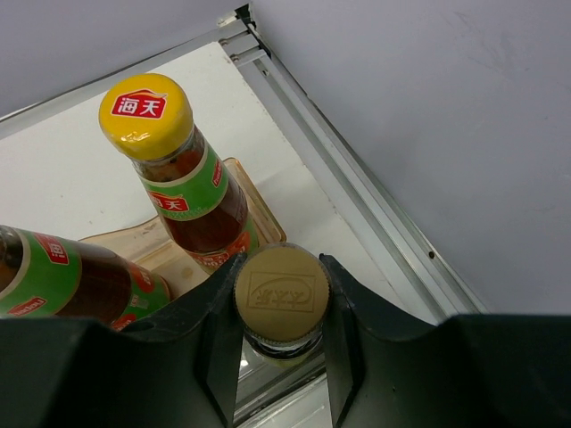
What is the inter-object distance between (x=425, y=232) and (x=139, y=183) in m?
0.279

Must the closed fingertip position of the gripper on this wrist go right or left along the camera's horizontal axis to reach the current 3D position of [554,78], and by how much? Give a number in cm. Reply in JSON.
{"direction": "right", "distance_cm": 13.1}

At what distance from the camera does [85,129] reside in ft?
1.177

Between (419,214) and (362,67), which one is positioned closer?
(362,67)

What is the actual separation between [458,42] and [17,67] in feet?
1.320

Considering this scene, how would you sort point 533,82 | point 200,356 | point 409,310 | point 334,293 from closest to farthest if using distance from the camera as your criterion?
1. point 200,356
2. point 334,293
3. point 533,82
4. point 409,310

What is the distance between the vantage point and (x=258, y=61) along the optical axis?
410 millimetres

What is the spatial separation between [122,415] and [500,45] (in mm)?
225

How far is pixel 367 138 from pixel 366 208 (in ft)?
0.233

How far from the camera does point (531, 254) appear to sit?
0.783ft

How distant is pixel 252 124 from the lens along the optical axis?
353mm

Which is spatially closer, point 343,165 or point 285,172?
point 285,172

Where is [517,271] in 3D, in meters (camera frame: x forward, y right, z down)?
(0.260, 0.175, 0.044)

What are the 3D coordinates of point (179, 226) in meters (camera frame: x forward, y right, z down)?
(0.183, -0.053, 0.007)

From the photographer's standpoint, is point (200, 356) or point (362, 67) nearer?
point (200, 356)

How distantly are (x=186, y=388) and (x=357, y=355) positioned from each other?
1.30 inches

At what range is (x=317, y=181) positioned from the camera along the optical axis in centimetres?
33.4

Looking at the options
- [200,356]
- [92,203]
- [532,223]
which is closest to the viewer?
[200,356]

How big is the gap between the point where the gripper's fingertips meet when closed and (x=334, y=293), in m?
0.049

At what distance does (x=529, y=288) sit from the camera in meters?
0.256

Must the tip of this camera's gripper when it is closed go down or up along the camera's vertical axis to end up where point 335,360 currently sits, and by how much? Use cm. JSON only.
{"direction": "down", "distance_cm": 2.1}

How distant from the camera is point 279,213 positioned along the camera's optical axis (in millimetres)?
315

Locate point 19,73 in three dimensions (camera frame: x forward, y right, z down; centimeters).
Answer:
(35.7, -27.1, -14.3)

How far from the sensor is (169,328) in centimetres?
7.2

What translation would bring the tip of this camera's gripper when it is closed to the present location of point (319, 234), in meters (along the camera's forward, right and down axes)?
(0.157, 0.032, -0.001)

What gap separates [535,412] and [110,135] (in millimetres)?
134

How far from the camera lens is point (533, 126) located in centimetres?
19.0
